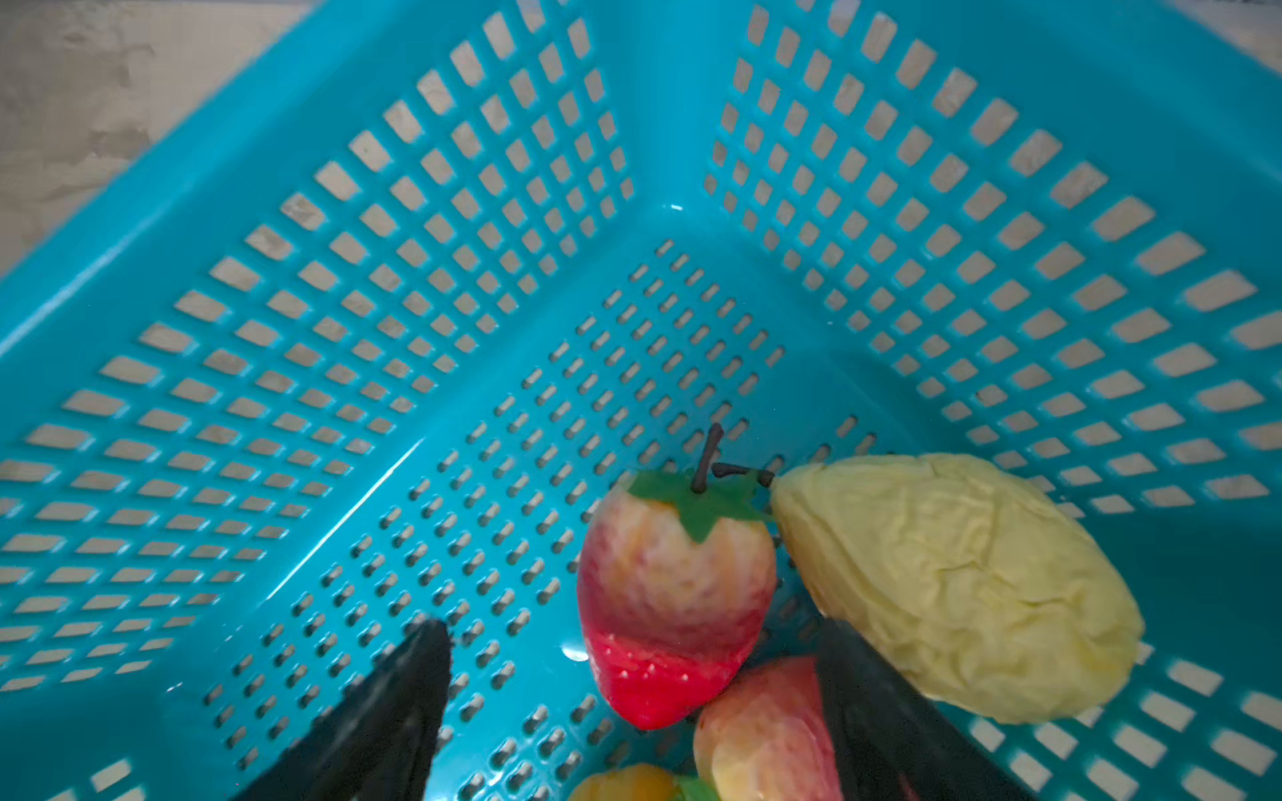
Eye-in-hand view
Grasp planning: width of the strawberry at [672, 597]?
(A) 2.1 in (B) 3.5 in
(A)
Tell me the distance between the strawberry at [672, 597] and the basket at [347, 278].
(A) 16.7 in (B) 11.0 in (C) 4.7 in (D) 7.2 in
(C)
